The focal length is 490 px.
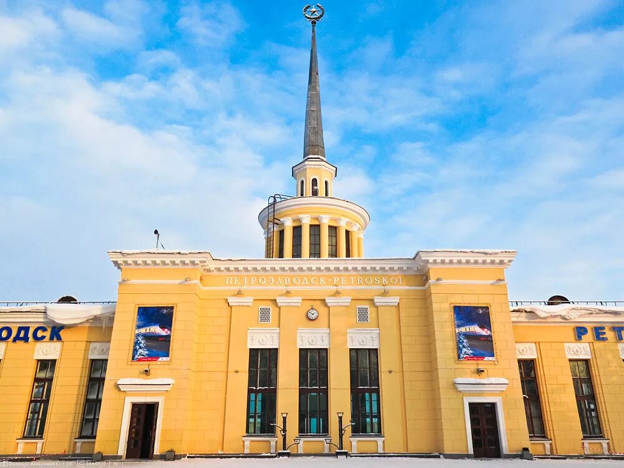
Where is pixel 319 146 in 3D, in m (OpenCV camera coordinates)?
(0.50, -6.07, 34.19)

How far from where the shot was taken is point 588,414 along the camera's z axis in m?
23.1

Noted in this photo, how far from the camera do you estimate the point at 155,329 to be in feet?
72.7

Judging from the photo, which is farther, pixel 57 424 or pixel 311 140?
pixel 311 140

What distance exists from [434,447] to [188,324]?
12041mm

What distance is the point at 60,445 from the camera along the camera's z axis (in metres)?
22.1

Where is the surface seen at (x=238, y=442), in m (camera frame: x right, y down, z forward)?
(-3.22, 9.05, 21.48)

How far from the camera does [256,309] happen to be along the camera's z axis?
23609 mm

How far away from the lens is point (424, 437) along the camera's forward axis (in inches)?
845

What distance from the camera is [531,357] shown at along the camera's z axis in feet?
77.4

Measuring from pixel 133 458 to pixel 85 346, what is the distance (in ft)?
20.2

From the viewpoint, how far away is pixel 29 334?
78.9ft

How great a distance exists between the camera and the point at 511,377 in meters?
21.4

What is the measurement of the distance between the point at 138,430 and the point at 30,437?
5.80 metres

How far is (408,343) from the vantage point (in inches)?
902

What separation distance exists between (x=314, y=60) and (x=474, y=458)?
29213 millimetres

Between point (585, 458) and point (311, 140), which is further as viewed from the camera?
point (311, 140)

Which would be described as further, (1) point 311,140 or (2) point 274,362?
(1) point 311,140

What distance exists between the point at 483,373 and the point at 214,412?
1189cm

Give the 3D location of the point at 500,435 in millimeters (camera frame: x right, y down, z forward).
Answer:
(7890, 8437, 20641)

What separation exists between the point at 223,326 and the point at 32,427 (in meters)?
9.81
